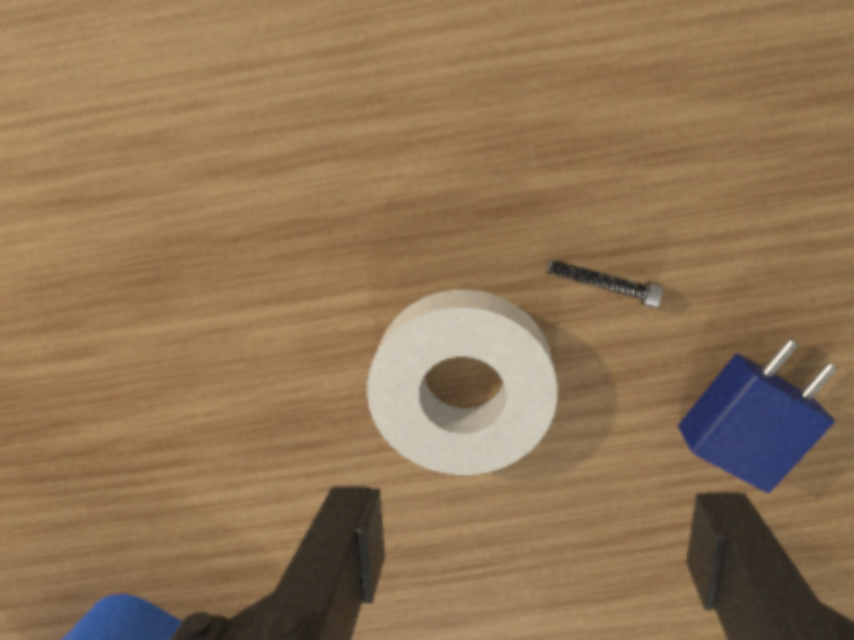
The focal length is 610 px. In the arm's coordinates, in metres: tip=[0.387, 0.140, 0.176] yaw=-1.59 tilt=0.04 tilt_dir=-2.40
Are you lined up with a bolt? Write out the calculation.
Bolt: pixel (609, 282)
Where the gripper would land: (521, 377)
Gap right in the image ≈ 0.031 m
Gap up in the image ≈ 0.032 m
Image right, in the arm's axes = (cos(yaw), sin(yaw)) = (cos(-1.59), sin(-1.59)) = (-0.019, -1.000)
Image up, in the arm's axes = (-sin(yaw), cos(yaw)) = (1.000, -0.019)
Move = gap right * image right + gap up * image up = 0.031 * (-0.019, -1.000) + 0.032 * (1.000, -0.019) = (0.031, -0.032) m
Goal = tip + move = (0.387, 0.140) + (0.031, -0.032) = (0.418, 0.108) m
Distance to move = sqrt(0.031^2 + (-0.032)^2) = 0.045 m
Lined up (within 0.02 m)? 0.045 >= 0.02, so no
